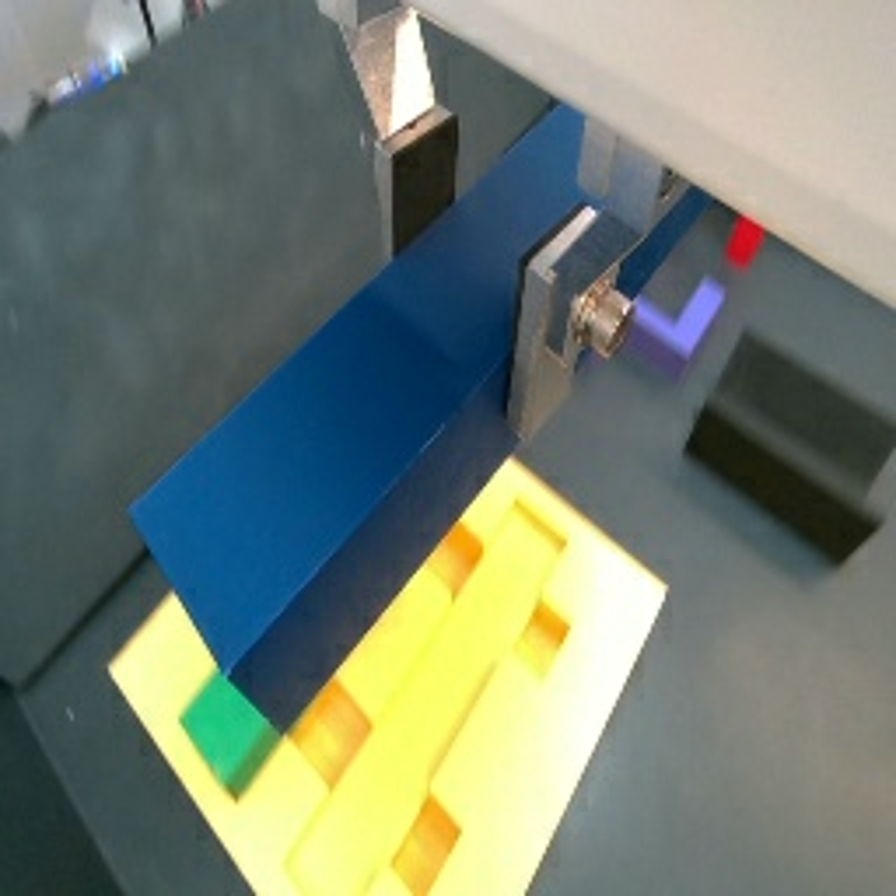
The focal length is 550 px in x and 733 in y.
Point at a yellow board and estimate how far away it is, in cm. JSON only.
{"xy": [603, 589], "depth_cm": 32.5}
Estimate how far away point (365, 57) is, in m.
0.129
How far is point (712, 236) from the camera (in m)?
0.529
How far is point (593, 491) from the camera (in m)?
0.414
